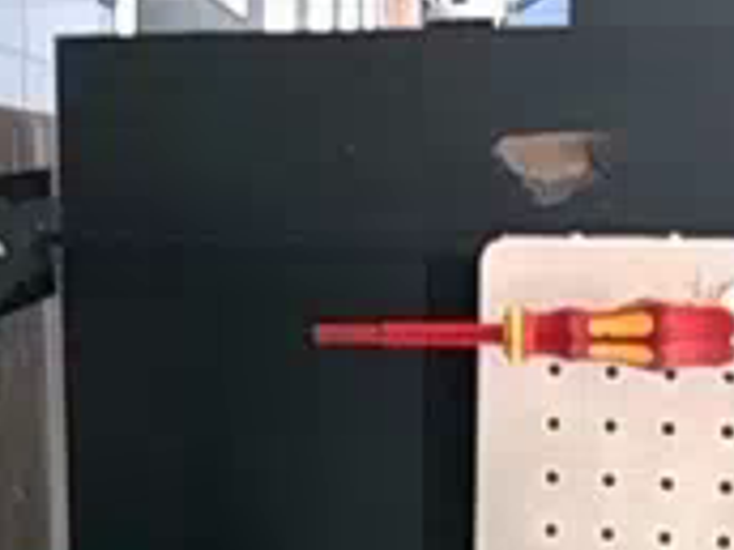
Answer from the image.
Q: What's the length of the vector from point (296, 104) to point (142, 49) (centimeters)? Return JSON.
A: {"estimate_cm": 10.3}
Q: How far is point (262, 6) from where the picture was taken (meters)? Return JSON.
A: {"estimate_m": 2.727}
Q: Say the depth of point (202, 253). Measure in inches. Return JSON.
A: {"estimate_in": 21.9}
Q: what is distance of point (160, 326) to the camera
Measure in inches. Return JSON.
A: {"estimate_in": 22.2}
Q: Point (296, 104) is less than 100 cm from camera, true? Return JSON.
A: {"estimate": true}
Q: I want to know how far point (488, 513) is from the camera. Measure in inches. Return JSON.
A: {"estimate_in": 20.1}
